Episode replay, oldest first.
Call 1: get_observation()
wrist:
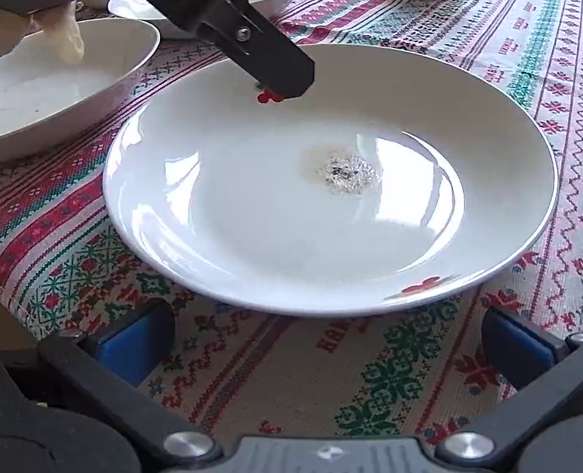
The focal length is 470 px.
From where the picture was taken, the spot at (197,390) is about 5.6 inches away.
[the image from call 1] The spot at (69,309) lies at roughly 6.6 inches from the camera.
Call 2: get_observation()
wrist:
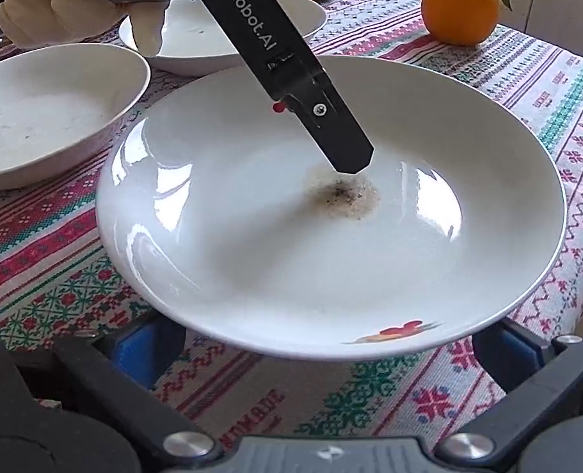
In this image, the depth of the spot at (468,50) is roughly 16.9 inches.
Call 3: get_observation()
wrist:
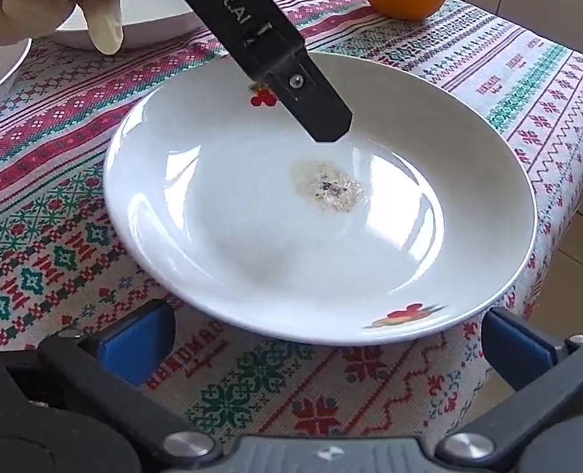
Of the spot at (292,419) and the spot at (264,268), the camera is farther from the spot at (264,268).
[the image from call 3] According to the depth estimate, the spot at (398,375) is 6.4 inches from the camera.
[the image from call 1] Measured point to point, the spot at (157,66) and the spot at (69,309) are 8.6 inches apart.
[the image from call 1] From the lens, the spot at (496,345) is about 4.7 inches away.
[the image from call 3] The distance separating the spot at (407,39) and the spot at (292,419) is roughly 12.6 inches.
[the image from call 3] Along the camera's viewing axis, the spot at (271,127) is 9.6 inches out.
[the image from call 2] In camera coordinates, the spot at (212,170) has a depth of 7.6 inches.
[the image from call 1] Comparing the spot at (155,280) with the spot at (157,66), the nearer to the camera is the spot at (155,280).
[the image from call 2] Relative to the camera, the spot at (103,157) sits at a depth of 11.2 inches.
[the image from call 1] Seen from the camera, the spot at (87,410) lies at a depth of 2.8 inches.
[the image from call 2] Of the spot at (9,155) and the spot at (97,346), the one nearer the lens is the spot at (97,346).
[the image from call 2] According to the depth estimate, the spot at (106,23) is 7.0 inches from the camera.
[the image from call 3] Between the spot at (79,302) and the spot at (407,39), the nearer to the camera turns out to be the spot at (79,302).
